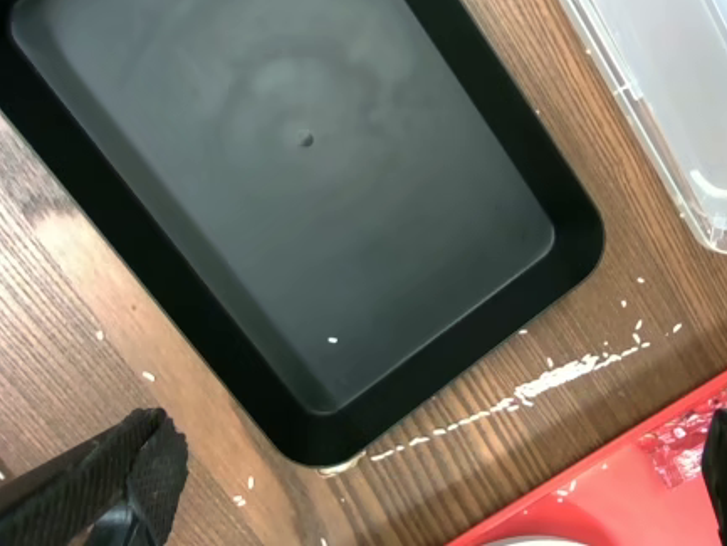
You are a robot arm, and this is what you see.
If the hand keeps moving straight where it points, how far until the fingertips are level with the black tray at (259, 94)? -> 20.9 cm.
Could you tell me the side and height adjustment to line the gripper up with the black tray? -> 9.4 cm to the left, 1.9 cm up.
